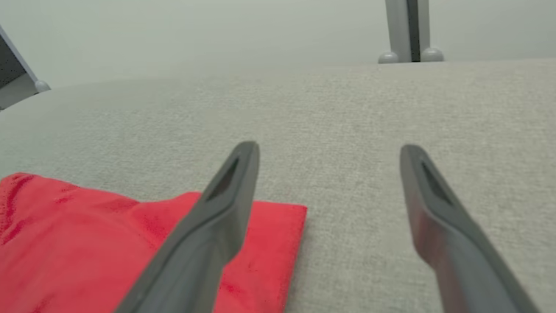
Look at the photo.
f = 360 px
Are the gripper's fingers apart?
Yes, there is a clear gap between the two fingers.
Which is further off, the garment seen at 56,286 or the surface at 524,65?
surface at 524,65
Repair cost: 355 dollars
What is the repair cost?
355 dollars
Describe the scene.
A wrist or gripper camera looks across a grey, textured surface with a piece of red fabric at the lower left. Two grey gripper fingers reach in from the bottom of the view. Behind the surface is a plain pale background with grey metal-like parts at the top right and far left.
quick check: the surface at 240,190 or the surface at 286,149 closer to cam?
surface at 240,190
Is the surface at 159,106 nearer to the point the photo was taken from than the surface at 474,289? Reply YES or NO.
NO
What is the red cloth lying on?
The red cloth is lying on a grey, fabric-like surface.
